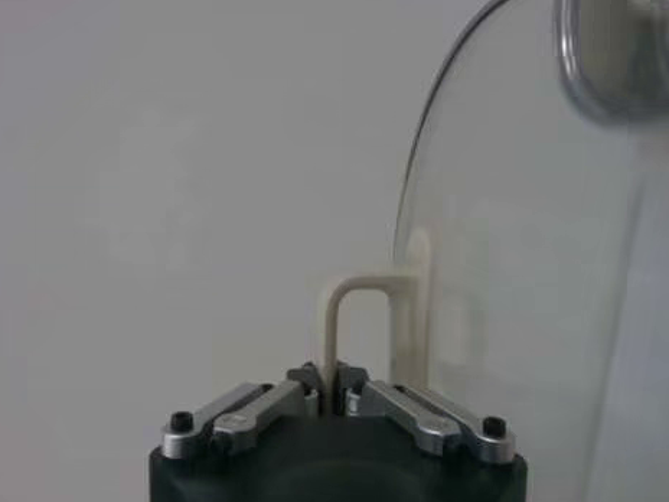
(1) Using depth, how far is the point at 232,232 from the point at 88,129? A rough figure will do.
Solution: approx 22 cm
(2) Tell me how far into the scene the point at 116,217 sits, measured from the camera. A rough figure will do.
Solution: That's 57 cm.
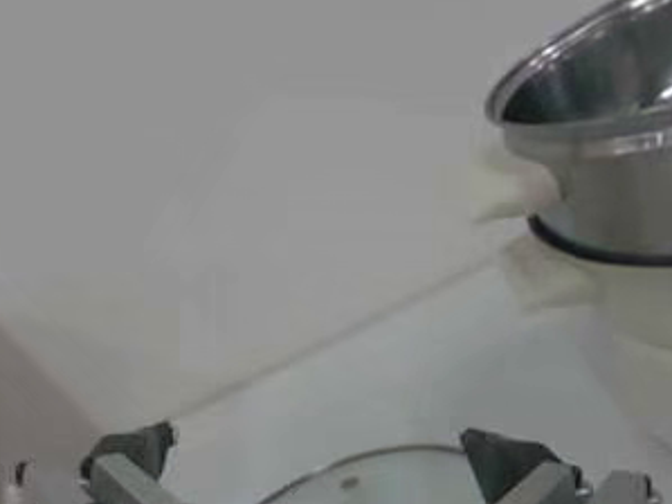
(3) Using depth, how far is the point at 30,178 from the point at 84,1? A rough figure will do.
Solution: approx 18 cm
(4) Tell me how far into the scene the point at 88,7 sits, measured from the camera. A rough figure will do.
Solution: That's 68 cm.
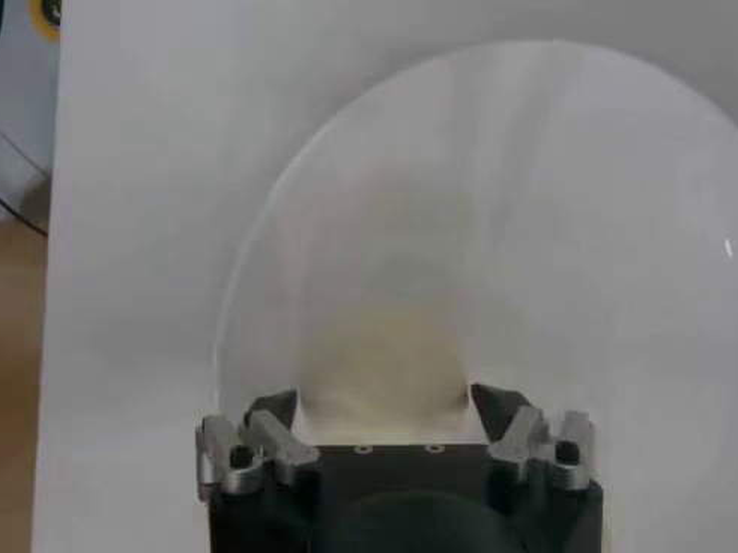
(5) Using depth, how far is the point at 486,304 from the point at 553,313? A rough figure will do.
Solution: approx 4 cm
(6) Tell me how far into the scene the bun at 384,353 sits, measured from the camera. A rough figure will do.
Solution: That's 24 cm.
